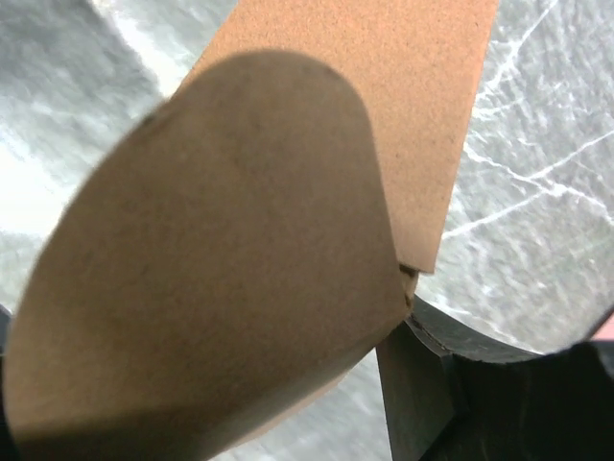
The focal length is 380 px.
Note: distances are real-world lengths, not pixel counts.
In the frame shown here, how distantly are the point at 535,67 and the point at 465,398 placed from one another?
0.42 meters

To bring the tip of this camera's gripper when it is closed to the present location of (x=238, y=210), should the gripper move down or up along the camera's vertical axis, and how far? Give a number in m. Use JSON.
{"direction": "up", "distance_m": 0.021}

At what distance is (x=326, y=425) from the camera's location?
31.7cm

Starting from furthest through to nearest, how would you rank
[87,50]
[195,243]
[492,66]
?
[492,66]
[87,50]
[195,243]

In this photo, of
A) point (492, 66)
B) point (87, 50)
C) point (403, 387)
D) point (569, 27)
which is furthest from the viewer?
point (569, 27)

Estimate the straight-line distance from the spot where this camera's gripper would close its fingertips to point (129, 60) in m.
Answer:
0.19

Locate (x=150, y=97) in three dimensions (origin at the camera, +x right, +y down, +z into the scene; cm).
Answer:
(-10.7, -8.6, 24.5)

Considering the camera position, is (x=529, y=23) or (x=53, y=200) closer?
(x=53, y=200)

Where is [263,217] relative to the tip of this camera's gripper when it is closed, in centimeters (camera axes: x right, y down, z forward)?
(-0.3, -2.0, -9.0)

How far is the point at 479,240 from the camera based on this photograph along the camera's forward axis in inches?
14.25

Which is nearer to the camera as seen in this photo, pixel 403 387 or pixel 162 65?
pixel 403 387

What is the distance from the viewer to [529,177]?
38.0 cm

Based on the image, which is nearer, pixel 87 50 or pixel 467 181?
pixel 87 50

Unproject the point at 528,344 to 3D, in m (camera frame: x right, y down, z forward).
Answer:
(0.230, 0.124, 0.402)

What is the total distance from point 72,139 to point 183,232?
225 mm

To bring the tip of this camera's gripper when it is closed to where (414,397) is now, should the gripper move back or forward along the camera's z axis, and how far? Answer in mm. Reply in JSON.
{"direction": "back", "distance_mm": 81}

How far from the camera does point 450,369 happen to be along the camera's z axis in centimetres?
5.0

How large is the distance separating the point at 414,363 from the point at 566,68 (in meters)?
0.44

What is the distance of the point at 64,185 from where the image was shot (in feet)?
0.76

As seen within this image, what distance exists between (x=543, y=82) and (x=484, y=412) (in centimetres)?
42.2

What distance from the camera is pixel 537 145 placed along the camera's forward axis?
0.38m

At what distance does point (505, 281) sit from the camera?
1.247ft

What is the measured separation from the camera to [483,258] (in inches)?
14.40

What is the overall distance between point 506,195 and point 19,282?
1.314ft

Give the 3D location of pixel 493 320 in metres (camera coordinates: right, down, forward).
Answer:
(0.181, 0.093, 0.379)

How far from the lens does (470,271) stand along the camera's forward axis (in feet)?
1.19
